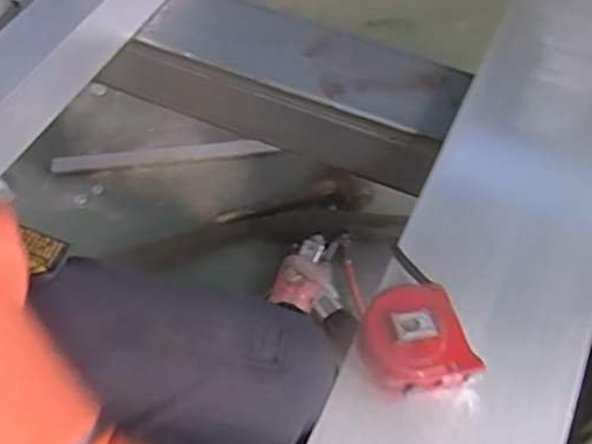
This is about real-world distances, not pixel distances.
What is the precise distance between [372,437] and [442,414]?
0.05 m

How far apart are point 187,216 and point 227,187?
9.0 centimetres

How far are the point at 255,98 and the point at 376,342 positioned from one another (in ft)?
1.12

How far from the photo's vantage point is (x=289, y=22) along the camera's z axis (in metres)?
0.68

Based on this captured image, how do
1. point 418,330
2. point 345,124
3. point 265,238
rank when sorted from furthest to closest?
point 265,238
point 345,124
point 418,330

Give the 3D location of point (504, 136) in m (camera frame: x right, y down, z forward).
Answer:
(0.186, -0.076, 0.584)

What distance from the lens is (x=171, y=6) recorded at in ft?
2.34

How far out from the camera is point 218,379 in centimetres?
36.8

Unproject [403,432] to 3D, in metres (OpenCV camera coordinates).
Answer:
(0.070, 0.137, 0.425)

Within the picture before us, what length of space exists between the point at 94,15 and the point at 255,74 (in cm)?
17.2

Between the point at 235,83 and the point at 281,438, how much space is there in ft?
1.30

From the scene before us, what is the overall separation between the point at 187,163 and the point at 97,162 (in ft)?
0.54

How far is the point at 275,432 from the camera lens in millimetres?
382

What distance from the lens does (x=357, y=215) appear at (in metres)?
1.17

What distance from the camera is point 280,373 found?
1.261ft

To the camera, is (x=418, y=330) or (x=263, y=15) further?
(x=263, y=15)

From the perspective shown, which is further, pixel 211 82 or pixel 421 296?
pixel 211 82

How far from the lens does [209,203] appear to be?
46.50 inches

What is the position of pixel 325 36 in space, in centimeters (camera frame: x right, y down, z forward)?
(3.1, -19.1, 68.0)

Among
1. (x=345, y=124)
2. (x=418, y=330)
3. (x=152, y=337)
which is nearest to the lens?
(x=152, y=337)

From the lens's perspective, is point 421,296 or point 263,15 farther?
point 263,15

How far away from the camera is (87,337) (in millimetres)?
356

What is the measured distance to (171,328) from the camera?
1.231ft
